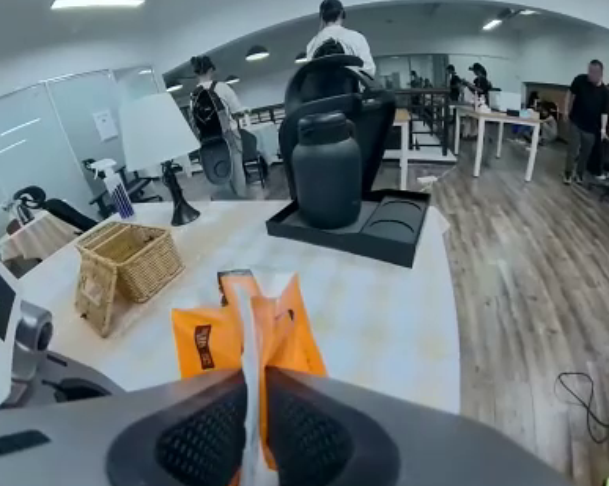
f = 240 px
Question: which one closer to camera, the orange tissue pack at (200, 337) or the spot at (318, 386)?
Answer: The spot at (318, 386)

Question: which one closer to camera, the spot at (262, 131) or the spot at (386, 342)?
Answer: The spot at (386, 342)

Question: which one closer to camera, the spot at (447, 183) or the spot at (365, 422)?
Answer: The spot at (365, 422)

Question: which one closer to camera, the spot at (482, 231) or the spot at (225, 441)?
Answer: The spot at (225, 441)

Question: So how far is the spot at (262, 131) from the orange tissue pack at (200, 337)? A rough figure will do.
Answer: 318 cm

